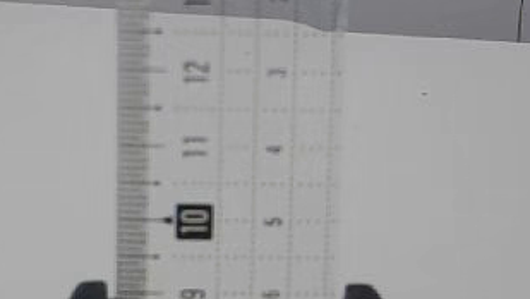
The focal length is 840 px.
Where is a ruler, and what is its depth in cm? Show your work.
Position in the image: (228, 91)
Edges: (117, 168), (335, 169)
Span in pixels = √((335 − 117)² + (169 − 168)²) = 218 px
Real span ≈ 2.8 cm
Distance from the camera = focal length × real span ÷ span in pixels = 840 × 2.8 ÷ 218 = 10.8 cm
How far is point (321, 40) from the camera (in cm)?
10.7
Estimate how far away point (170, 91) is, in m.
0.107
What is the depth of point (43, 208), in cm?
54.5
